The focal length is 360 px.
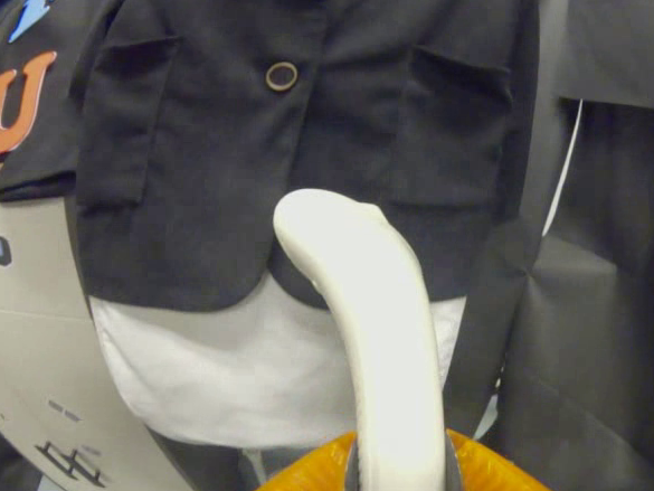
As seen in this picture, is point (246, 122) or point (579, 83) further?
point (579, 83)

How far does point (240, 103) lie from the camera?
8.98 inches

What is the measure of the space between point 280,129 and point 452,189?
14.2cm

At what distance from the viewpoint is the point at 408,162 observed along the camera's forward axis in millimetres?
255

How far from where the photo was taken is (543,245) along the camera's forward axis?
792mm

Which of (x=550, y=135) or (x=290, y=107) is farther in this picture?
(x=550, y=135)

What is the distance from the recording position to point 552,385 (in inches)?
26.63

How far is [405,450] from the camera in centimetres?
8.9

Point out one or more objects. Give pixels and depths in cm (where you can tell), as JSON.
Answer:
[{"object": "black jacket", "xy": [309, 97], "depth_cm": 23.6}, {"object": "white garment steamer", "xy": [369, 331]}]

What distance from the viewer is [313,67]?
0.229m

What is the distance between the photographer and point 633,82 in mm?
419

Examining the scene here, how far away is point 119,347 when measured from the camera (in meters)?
0.254

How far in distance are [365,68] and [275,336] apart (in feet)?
0.761

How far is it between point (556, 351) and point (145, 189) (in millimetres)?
873

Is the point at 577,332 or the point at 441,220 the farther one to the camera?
the point at 577,332

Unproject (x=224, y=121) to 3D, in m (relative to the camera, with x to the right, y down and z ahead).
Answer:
(-0.075, -0.098, 0.229)

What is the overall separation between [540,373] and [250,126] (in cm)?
87.4

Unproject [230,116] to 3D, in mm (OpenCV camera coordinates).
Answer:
(-70, -102, 229)
